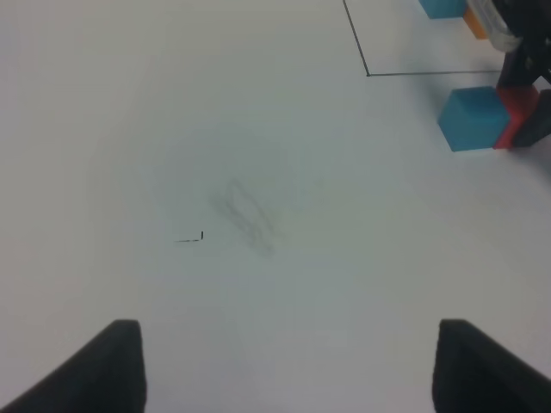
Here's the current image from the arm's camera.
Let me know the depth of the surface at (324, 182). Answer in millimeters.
Approximately 428 millimeters.
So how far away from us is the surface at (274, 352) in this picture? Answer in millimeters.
Estimated at 344 millimeters.
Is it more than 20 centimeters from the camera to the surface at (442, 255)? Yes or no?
yes
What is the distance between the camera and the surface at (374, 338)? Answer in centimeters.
Its depth is about 35.4 centimeters.
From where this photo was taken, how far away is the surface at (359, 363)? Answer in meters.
It's roughly 0.343 meters from the lens.
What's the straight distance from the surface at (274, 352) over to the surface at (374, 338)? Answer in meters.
Estimated: 0.068 meters.
